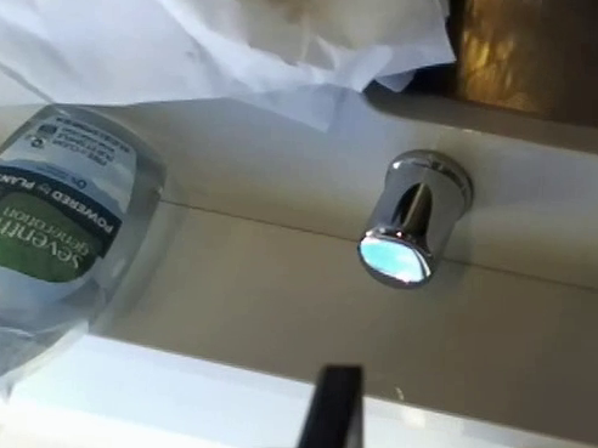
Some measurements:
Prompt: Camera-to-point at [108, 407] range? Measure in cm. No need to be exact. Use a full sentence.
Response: The picture puts the point at [108, 407] at a depth of 55 cm.

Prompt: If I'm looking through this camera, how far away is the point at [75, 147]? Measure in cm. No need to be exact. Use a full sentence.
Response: The range from the camera to the point at [75, 147] is 50 cm.

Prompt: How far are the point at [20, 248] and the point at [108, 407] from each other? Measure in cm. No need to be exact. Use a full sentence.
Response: The point at [20, 248] and the point at [108, 407] are 14 cm apart.

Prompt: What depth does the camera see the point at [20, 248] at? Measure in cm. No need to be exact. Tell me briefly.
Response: The point at [20, 248] sits 45 cm from the camera.

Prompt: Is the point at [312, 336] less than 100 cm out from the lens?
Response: yes

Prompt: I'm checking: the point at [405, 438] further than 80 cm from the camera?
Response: no

